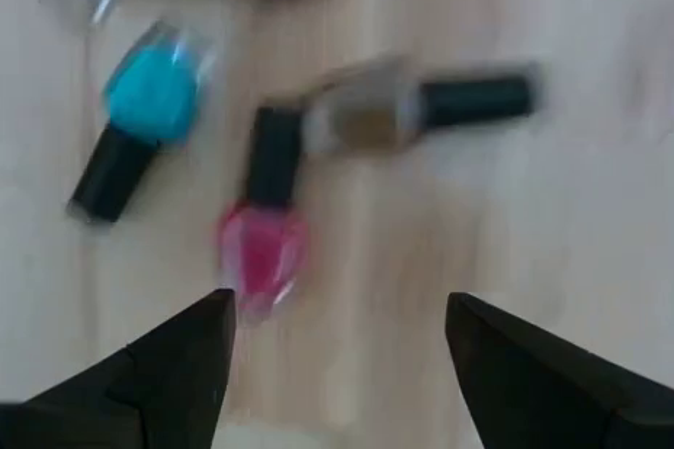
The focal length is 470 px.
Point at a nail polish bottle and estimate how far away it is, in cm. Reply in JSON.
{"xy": [262, 228], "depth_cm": 13.8}
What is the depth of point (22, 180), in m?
0.155
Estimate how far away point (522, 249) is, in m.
0.144
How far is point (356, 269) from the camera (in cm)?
14.9
